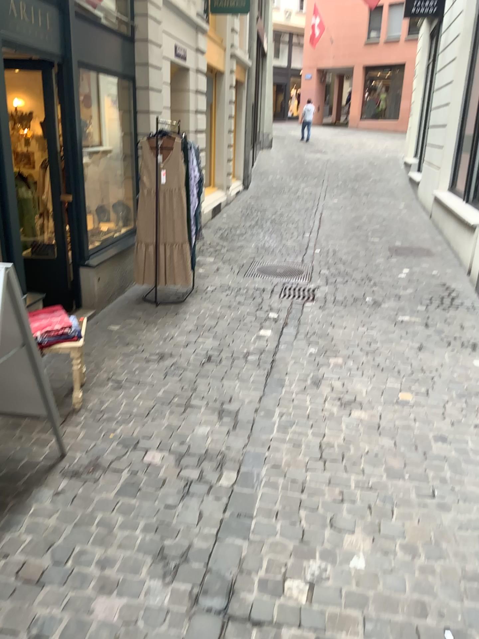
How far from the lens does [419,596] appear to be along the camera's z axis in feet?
6.38

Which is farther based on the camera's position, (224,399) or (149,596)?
(224,399)

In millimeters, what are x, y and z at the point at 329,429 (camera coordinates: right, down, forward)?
(525, 676, 3072)

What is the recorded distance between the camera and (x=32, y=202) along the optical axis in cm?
397

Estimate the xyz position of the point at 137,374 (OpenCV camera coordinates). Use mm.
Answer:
(-711, 434, 3725)

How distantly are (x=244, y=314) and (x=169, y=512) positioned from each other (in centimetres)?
259

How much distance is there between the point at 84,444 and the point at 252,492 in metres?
0.96

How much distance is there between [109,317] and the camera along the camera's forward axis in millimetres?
4840

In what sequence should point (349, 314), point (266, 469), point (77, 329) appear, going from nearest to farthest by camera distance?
point (266, 469)
point (77, 329)
point (349, 314)

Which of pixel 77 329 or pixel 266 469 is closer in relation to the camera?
pixel 266 469

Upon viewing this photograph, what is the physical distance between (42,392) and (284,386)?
5.44ft

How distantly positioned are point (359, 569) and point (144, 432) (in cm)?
141

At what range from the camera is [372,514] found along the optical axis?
7.77ft

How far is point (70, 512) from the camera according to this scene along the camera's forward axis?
2.33m

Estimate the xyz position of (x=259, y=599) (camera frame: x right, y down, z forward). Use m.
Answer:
(0.08, 1.03, 1.91)

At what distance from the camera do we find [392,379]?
3.74 m

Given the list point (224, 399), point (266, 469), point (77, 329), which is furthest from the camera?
point (224, 399)

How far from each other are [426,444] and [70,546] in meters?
1.91

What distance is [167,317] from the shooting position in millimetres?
4762

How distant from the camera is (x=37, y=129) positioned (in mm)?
4184

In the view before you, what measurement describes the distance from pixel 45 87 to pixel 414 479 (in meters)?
4.02

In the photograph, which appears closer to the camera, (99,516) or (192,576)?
(192,576)

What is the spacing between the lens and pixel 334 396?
11.5 feet
